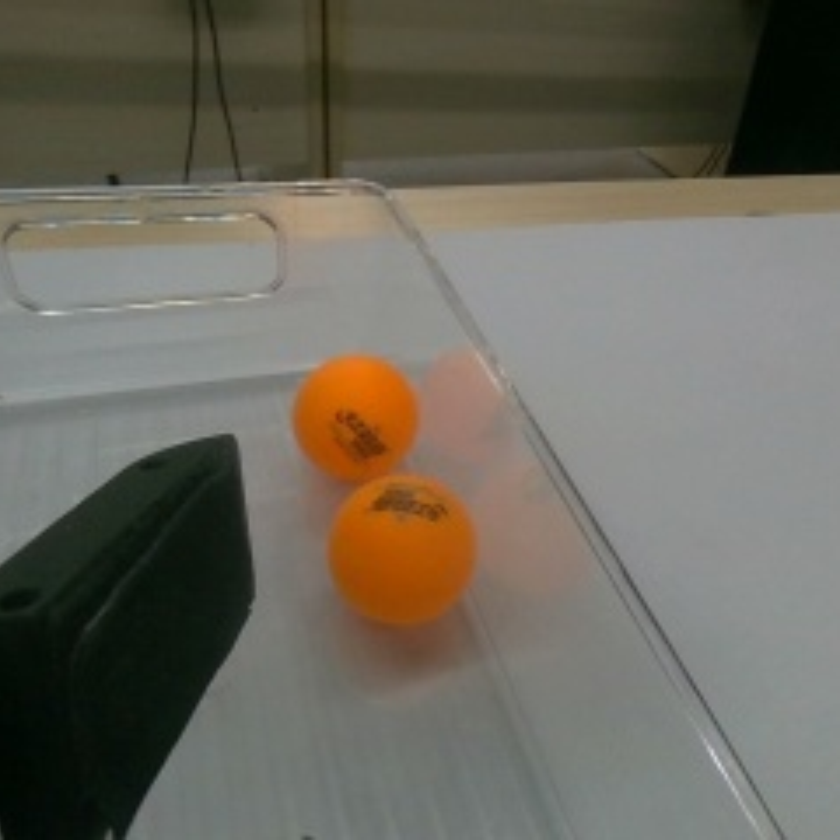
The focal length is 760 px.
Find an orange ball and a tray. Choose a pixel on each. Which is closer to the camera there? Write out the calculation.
Orange ball: pixel (400, 547), depth ≈ 19.1 cm
Tray: pixel (19, 337), depth ≈ 29.2 cm
Depths: 19.1 < 29.2
Closer to the camera: orange ball
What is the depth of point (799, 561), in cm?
26.0
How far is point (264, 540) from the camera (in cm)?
23.6
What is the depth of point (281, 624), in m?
0.215
